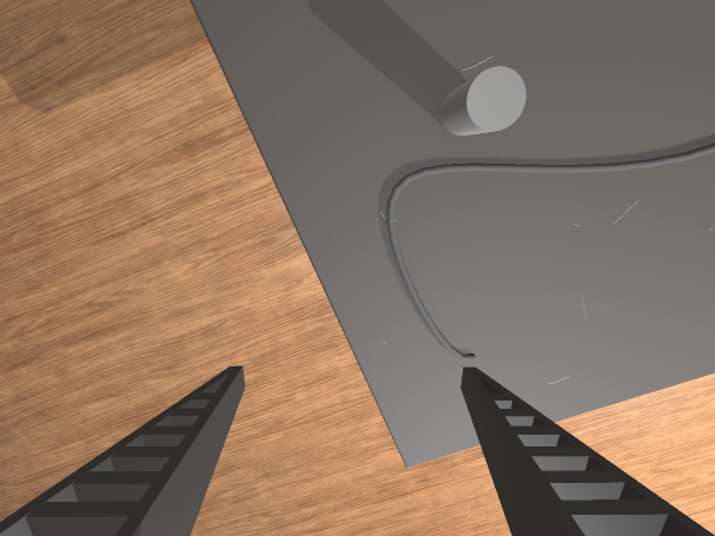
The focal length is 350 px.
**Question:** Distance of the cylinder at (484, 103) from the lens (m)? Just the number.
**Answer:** 0.212

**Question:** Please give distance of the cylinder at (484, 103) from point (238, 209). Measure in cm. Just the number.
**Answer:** 80.3

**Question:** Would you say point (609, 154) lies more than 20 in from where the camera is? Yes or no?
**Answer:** no

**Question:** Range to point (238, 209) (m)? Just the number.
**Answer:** 0.915

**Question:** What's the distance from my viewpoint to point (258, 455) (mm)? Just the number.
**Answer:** 1174

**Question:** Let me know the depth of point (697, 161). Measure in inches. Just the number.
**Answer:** 11.4

